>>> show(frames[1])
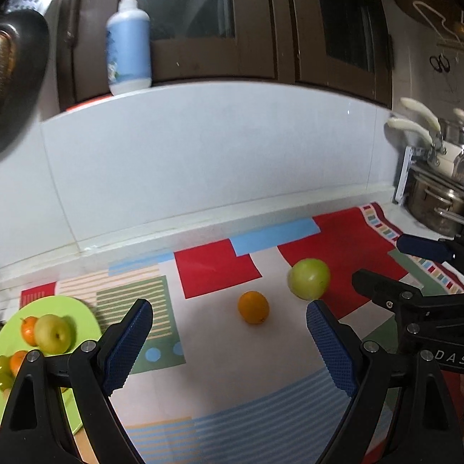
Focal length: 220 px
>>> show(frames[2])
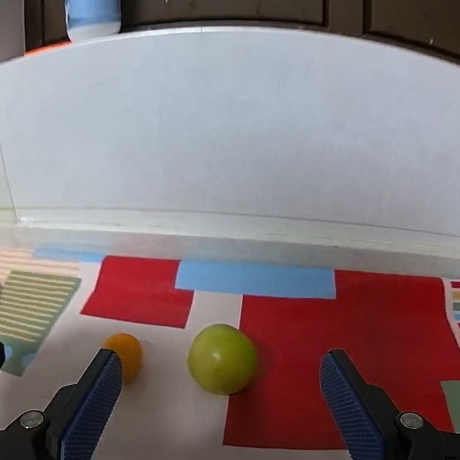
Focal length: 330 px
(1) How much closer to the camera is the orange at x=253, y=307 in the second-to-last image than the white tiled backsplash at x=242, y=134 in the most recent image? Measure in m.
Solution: 0.068 metres
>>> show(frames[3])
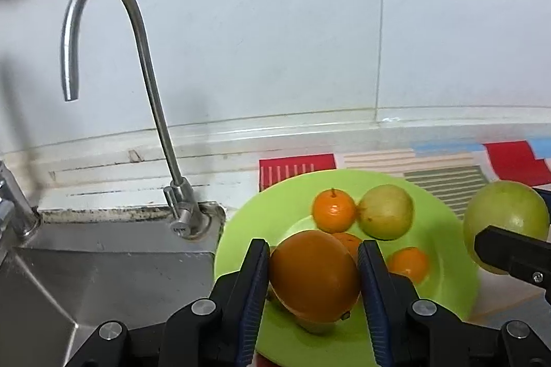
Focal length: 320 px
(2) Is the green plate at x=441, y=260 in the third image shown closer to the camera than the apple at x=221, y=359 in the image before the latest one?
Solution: no
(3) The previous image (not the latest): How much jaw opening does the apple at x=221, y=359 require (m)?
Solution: approximately 0.049 metres
